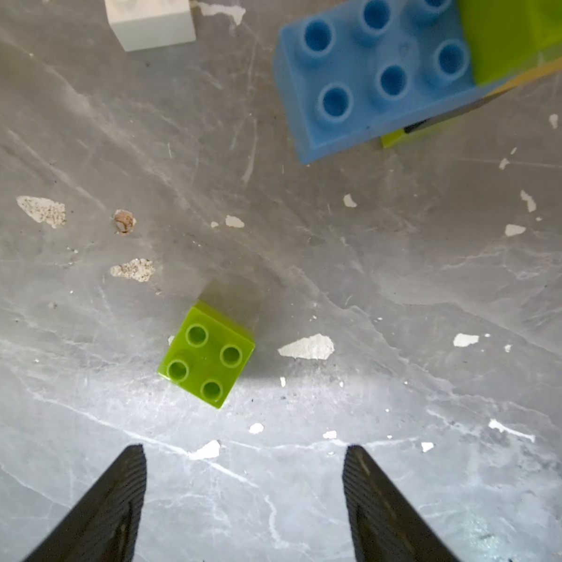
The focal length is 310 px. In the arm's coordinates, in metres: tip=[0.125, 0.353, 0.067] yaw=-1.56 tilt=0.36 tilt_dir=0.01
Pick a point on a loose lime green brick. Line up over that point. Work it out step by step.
Loose lime green brick: pixel (207, 354)
Going straight down, the gripper lands at: (242, 377)
Offset right in the image ≈ -0.016 m
Offset up in the image ≈ 0.017 m
Image right, in the arm's axes = (cos(yaw), sin(yaw)) = (cos(-1.56), sin(-1.56)) = (0.011, -1.000)
Image up, in the arm's axes = (-sin(yaw), cos(yaw)) = (1.000, 0.011)
Move = offset right · image right + offset up · image up = -0.016 · (0.011, -1.000) + 0.017 · (1.000, 0.011) = (0.017, 0.016) m
New position = tip + move = (0.125, 0.353) + (0.017, 0.016) = (0.142, 0.369) m
Distance to move = √(0.017² + 0.016²) = 0.023 m
Already lined up (within 0.02 m)? 0.023 ≥ 0.02, so no
